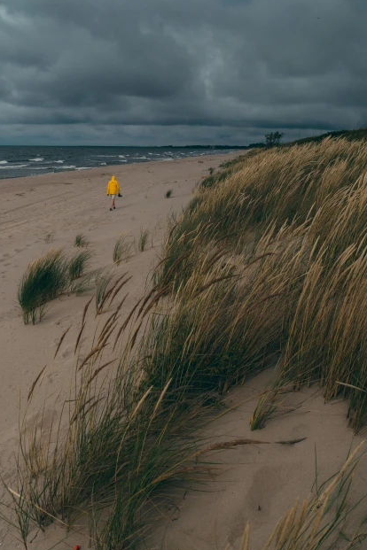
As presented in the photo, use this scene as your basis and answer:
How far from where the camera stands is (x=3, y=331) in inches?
152

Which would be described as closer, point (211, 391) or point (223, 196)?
point (211, 391)

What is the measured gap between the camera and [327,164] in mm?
6413

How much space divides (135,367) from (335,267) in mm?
1690

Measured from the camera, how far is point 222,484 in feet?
5.23

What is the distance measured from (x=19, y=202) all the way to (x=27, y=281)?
1131cm

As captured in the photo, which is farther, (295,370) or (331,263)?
(331,263)

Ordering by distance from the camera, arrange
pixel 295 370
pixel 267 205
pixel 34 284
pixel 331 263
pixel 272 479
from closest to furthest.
pixel 272 479
pixel 295 370
pixel 331 263
pixel 34 284
pixel 267 205

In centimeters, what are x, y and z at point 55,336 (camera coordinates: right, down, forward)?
(-133, 63, 356)

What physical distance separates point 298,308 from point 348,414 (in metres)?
0.60

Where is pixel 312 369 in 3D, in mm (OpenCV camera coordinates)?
(720, 531, 1959)

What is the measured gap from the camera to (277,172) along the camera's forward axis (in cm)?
631

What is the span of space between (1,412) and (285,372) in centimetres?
210

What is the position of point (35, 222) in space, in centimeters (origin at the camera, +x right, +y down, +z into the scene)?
(-438, -154, 1019)

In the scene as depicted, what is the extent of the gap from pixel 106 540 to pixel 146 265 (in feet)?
12.8

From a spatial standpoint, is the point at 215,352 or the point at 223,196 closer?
the point at 215,352

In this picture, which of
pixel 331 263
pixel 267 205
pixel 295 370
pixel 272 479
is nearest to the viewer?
pixel 272 479

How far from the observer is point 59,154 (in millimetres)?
70161

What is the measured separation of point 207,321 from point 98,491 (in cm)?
109

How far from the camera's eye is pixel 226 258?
11.4 feet

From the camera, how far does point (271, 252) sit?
2.21m

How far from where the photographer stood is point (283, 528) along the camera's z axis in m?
0.96

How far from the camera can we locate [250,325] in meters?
2.22
